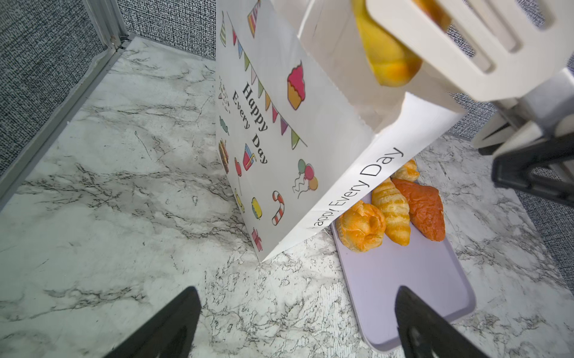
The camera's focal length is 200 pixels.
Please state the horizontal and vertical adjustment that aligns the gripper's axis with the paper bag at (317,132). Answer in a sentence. Aligning the claw with the paper bag at (317,132) in the gripper's own frame takes 1.6 cm right and 5.8 cm up.
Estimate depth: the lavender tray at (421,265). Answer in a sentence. Relative to the camera, the lavender tray at (421,265) sits at a depth of 39.6 cm.
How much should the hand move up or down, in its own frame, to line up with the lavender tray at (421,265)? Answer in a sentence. In the gripper frame, the vertical correction needed to align with the lavender tray at (421,265) is 22.5 cm down.
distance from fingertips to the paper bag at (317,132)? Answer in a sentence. The distance from the fingertips to the paper bag at (317,132) is 8.8 cm.
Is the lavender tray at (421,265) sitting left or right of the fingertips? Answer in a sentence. With the gripper as reference, the lavender tray at (421,265) sits to the right.
